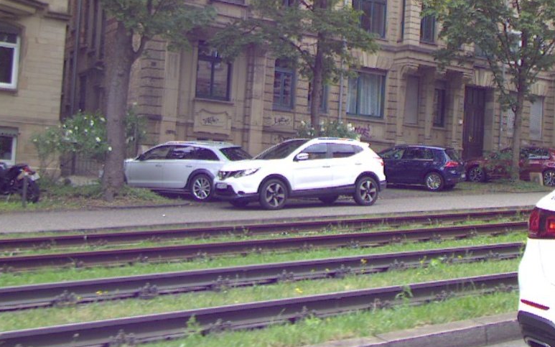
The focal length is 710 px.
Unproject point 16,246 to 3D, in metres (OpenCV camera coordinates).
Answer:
(-3.19, 0.85, 8.57)

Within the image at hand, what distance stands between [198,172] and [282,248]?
9956 mm

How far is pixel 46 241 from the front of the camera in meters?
8.80

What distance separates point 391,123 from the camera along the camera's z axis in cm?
2990

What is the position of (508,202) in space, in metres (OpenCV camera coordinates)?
(0.98, 0.12, 3.06)

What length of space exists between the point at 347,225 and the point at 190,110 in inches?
573

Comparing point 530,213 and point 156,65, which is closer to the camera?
point 530,213

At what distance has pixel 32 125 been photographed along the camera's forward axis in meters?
21.9

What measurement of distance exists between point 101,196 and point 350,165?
600 cm

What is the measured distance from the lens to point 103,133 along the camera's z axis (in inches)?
672

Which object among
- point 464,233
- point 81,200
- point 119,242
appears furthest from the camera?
point 81,200

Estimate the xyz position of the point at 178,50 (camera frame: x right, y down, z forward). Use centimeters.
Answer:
(-350, -414, 2441)

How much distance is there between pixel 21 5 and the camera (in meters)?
21.4

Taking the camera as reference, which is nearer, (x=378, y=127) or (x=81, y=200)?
(x=81, y=200)

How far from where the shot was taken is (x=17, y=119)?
21665mm

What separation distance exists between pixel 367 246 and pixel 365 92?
836 inches

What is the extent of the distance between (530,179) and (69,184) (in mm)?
16068

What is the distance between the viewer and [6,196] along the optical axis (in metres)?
16.8

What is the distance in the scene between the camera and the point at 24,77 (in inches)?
858

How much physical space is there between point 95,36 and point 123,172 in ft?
36.9

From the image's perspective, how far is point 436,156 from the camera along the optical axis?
23.3 m

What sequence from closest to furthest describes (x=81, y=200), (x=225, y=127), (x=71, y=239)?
(x=71, y=239) < (x=81, y=200) < (x=225, y=127)

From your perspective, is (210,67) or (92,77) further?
(92,77)
